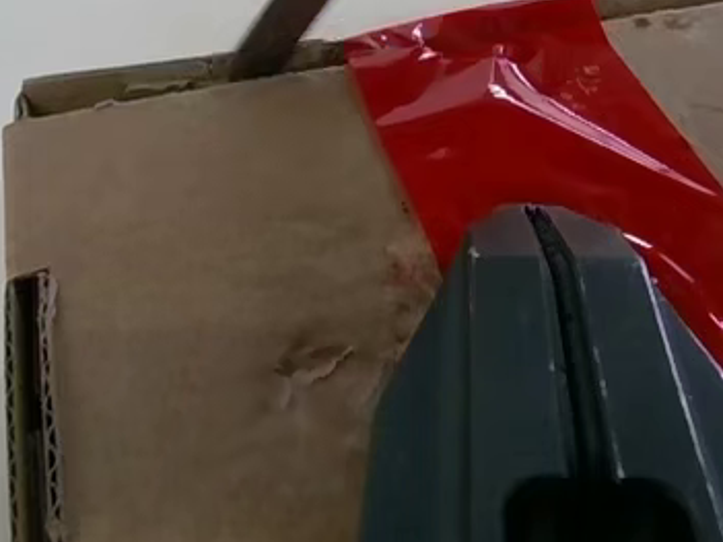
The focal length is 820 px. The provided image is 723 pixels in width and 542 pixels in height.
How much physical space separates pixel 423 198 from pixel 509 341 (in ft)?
0.161

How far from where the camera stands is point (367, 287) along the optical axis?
0.348 ft

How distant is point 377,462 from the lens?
65 mm

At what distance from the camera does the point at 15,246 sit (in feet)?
0.361

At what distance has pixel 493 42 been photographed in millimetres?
134

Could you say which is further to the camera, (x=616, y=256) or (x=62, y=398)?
(x=62, y=398)

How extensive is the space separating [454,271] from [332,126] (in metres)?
0.053

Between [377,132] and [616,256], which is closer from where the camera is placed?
[616,256]

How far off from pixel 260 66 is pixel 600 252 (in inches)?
3.15

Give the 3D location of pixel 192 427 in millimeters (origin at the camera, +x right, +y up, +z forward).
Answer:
(-19, -17, 97)

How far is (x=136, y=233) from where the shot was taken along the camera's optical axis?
11.3 centimetres

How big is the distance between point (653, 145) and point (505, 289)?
0.220 feet

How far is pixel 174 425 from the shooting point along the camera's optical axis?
0.097 metres

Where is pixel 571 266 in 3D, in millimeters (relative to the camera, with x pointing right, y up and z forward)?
(19, 0, 71)

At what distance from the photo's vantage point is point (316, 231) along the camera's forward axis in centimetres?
11.2

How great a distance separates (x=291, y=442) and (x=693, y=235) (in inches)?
2.45

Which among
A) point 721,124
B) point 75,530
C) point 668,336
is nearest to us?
point 668,336

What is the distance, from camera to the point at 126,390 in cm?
10.0

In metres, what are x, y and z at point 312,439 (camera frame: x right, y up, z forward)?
(-0.005, -0.019, 0.095)

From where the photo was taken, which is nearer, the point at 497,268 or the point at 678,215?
the point at 497,268

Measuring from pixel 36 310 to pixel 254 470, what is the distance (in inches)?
1.38

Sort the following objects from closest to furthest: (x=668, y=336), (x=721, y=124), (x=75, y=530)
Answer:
(x=668, y=336), (x=75, y=530), (x=721, y=124)

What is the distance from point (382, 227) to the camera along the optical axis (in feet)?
0.364
